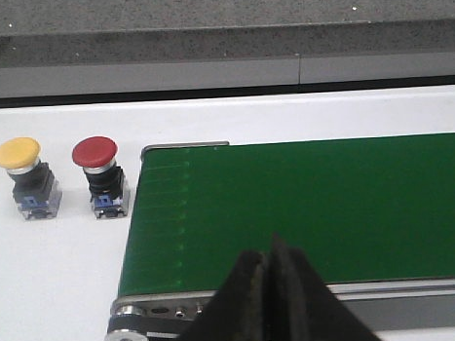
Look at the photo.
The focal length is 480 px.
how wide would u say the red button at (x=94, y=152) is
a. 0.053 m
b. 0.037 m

b

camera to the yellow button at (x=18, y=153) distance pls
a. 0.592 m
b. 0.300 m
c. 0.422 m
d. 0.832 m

c

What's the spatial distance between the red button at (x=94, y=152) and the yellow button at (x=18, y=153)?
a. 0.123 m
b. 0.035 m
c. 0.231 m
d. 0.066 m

d

